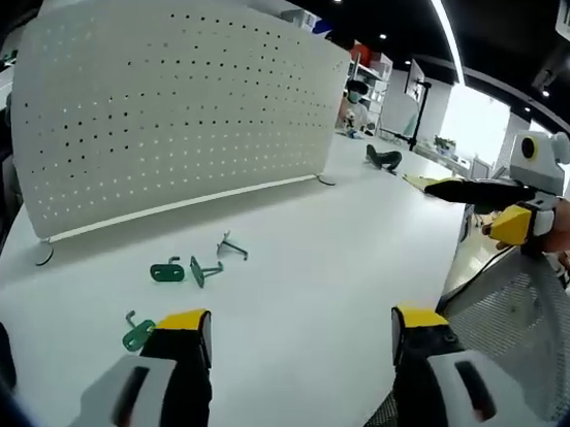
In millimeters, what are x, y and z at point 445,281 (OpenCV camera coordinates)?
(290, 126, 305)

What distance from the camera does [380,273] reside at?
31.0 cm

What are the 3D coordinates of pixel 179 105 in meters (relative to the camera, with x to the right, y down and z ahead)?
(-0.168, -0.166, 0.283)

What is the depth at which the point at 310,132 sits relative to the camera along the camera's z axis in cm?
50.8

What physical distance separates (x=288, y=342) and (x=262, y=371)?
44 mm

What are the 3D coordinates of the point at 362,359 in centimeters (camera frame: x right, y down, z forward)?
(8.1, 15.9, 18.7)

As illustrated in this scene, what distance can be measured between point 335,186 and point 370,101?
14.411ft

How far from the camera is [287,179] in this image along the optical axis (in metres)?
0.547

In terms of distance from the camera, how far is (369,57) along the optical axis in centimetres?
369.0

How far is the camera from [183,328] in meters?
0.085

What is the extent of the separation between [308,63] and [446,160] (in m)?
3.178

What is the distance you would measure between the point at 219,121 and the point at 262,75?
118mm

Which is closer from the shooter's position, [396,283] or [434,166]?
[396,283]

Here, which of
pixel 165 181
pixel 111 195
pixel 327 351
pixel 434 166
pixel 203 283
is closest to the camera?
pixel 327 351

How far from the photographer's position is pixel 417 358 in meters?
0.059

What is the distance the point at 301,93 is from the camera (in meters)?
0.424

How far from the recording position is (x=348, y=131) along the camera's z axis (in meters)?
1.496

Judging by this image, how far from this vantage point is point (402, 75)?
13.673ft

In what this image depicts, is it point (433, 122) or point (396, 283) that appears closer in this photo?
point (396, 283)

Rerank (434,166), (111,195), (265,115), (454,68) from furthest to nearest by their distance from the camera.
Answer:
(454,68)
(434,166)
(265,115)
(111,195)

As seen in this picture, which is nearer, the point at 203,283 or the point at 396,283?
the point at 203,283

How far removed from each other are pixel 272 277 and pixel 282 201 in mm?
213

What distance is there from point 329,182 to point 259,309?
17.69 inches
